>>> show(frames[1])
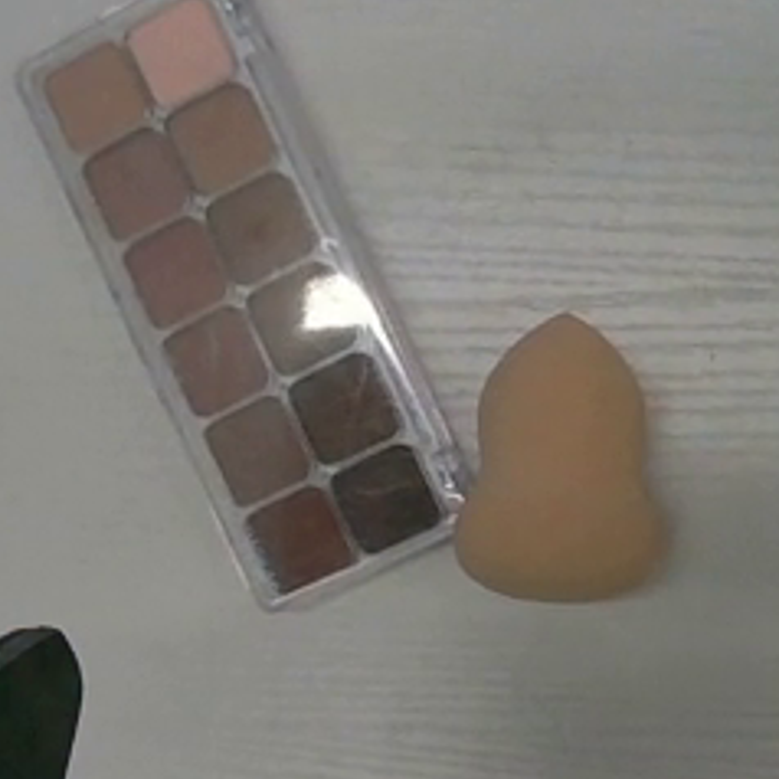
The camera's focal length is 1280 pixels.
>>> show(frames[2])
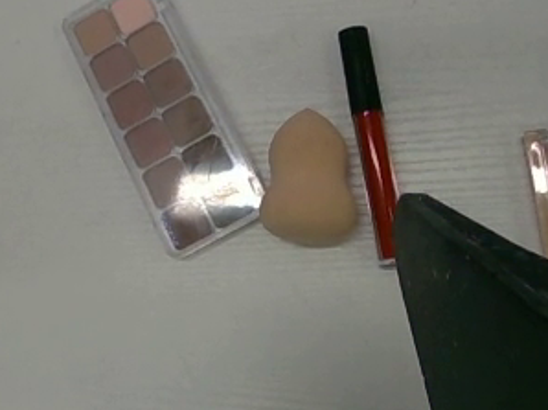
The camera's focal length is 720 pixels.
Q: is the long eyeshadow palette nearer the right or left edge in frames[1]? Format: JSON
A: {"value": "left"}
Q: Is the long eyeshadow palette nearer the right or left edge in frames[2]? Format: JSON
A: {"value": "left"}
